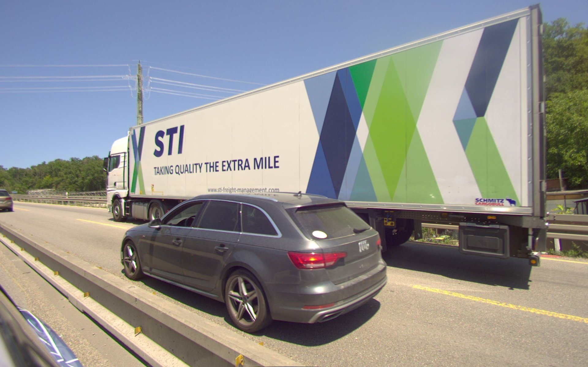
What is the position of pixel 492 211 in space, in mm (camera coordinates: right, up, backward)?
(2990, -419, -4496)

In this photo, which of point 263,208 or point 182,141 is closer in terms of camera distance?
point 263,208

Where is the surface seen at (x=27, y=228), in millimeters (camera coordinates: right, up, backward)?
(-10823, -1848, -12628)

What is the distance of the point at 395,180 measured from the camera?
17.7 feet

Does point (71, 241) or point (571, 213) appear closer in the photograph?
point (571, 213)

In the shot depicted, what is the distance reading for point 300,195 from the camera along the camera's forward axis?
3.40 meters

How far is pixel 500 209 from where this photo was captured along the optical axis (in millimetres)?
4432

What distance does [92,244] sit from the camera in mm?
8573

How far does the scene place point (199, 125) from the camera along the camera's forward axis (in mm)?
9433

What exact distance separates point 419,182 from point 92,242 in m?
8.84

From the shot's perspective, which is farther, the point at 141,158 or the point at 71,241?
the point at 141,158

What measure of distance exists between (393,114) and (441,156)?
1094 mm

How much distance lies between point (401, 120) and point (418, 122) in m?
0.29

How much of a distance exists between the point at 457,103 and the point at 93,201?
28.6 m

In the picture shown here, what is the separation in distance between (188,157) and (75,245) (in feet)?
12.7

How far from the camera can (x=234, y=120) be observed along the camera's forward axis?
836cm

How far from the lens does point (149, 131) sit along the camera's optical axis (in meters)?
11.7

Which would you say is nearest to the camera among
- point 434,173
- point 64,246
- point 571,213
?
point 571,213

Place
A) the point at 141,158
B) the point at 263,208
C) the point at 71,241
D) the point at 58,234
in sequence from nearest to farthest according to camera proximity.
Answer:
the point at 263,208, the point at 71,241, the point at 58,234, the point at 141,158

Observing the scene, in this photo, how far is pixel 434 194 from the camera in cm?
503

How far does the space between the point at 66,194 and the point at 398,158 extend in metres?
35.0

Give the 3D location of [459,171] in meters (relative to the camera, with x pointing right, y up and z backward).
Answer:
(2.77, 0.17, -4.99)

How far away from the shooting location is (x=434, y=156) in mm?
5034
